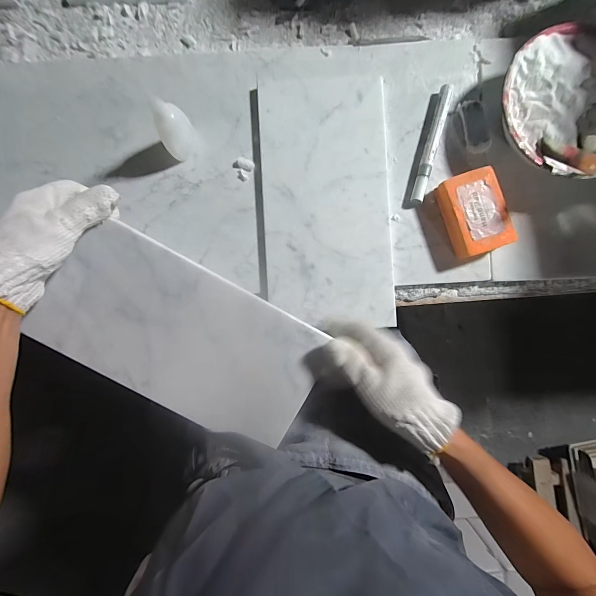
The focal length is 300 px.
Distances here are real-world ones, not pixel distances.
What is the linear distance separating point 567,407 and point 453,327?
537 millimetres

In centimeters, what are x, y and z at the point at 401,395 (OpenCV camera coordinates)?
(9.1, 8.6, 26.2)

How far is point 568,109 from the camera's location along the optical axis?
32.9cm

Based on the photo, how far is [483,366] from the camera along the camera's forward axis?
3.969 ft

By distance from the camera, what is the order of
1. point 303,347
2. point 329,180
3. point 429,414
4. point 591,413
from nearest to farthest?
1. point 429,414
2. point 303,347
3. point 329,180
4. point 591,413

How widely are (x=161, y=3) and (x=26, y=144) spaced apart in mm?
251

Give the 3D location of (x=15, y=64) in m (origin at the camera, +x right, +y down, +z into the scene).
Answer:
(-0.360, -0.298, 0.379)

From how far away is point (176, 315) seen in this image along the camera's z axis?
0.309m

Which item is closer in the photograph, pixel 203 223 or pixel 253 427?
pixel 253 427

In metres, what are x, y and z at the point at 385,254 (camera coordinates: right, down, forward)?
(0.104, -0.052, 0.354)

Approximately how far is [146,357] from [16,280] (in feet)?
0.415

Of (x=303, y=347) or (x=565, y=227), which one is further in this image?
(x=565, y=227)

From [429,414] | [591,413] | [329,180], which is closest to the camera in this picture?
[429,414]

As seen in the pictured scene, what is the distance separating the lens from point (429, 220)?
1.211 feet

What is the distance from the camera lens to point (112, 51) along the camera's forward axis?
38.3 centimetres

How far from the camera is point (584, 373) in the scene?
3.931 ft

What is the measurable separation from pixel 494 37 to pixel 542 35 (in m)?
0.086

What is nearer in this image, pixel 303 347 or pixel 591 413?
pixel 303 347

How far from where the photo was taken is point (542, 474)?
1.062m

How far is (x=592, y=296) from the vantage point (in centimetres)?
115.1

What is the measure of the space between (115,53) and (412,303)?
1.634 feet

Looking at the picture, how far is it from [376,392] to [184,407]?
20.4 centimetres

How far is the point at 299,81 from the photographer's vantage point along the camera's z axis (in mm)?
366
